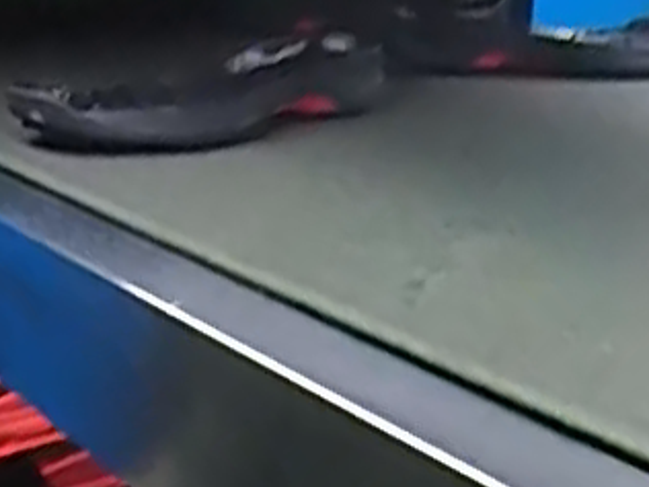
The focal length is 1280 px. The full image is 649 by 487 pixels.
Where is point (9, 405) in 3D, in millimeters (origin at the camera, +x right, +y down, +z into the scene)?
(-386, 199, 1545)

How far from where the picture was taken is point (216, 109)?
838 mm

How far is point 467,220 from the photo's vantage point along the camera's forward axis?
65.3cm

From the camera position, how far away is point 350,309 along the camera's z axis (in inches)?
20.92

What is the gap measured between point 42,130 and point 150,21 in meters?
0.536

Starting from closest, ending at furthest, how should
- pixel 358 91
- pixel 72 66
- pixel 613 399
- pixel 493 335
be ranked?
pixel 613 399 < pixel 493 335 < pixel 358 91 < pixel 72 66

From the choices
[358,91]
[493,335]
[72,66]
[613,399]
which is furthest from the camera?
[72,66]

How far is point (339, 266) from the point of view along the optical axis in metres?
0.583

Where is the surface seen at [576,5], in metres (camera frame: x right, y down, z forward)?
(0.290, -0.275, 1.498)

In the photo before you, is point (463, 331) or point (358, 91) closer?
point (463, 331)

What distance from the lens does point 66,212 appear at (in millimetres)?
647

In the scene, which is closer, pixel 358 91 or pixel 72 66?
pixel 358 91

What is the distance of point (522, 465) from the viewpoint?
373 millimetres

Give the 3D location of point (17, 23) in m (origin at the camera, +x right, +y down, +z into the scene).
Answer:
(-0.296, -0.212, 1.217)

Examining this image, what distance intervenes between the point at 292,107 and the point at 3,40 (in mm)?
465

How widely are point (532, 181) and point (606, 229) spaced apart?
0.093m

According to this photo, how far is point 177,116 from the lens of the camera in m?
0.813

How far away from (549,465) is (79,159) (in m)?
0.489

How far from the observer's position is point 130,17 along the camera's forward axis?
1285 millimetres

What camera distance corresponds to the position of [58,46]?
1.261 m

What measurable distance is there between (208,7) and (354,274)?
810 mm

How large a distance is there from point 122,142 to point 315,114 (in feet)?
0.492
